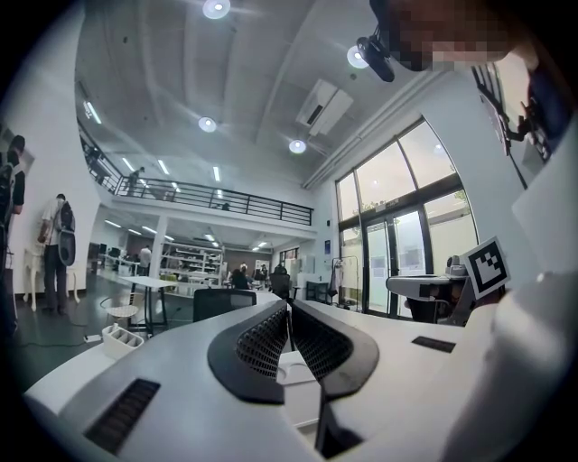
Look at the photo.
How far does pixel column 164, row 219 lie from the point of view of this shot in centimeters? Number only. 326
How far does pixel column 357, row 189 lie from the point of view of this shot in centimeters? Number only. 377
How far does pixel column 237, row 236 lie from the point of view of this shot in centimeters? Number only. 481
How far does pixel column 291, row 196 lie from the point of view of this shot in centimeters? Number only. 504
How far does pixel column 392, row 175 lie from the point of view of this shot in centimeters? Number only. 275
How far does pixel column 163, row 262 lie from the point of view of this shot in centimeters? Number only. 336
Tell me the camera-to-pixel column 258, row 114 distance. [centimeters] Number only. 333
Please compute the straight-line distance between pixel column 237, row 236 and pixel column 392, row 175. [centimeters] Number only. 512
